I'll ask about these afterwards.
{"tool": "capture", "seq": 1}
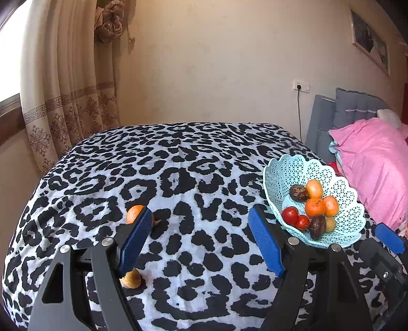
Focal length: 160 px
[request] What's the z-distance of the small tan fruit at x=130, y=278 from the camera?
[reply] 13.3 centimeters
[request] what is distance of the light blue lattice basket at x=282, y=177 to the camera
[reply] 29.1 centimeters
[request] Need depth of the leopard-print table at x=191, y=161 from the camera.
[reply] 34.9 centimeters
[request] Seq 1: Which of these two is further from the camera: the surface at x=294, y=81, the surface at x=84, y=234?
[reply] The surface at x=294, y=81
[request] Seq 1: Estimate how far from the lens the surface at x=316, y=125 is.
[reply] 113.5 centimeters
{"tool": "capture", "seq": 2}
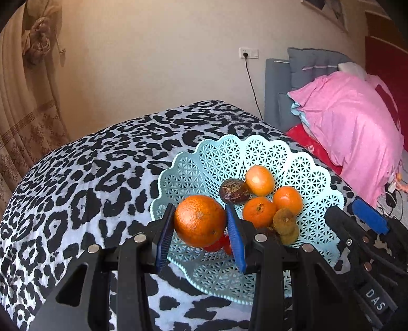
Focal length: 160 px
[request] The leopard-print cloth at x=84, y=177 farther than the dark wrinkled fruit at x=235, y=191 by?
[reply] 5.8 centimeters
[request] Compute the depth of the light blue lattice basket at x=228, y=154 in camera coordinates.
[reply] 23.9 centimeters
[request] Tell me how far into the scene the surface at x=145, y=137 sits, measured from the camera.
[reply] 35.3 centimeters
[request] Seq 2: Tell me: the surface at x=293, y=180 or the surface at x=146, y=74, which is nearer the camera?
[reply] The surface at x=293, y=180
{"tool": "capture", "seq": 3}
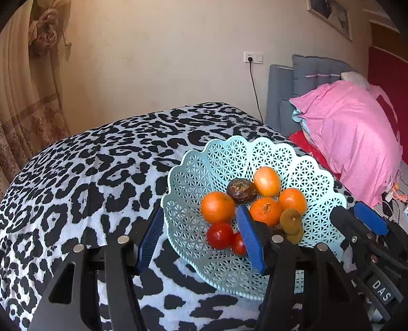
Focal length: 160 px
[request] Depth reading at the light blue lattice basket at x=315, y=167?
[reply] 19.4 centimeters
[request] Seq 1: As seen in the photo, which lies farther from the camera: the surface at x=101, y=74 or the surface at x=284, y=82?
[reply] The surface at x=284, y=82
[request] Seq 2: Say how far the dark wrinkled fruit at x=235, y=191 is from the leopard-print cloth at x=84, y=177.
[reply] 27.9 centimeters
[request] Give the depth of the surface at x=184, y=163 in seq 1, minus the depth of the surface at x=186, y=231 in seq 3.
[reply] 20.1 centimeters
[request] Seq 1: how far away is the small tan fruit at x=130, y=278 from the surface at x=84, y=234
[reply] 11.7 centimeters
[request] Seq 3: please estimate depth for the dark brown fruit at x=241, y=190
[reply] 19.7 centimeters
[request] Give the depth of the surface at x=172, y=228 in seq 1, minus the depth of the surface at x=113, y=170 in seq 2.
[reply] -4.6 centimeters
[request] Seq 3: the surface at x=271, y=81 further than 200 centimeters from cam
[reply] No
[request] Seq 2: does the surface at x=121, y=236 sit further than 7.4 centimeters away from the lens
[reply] Yes
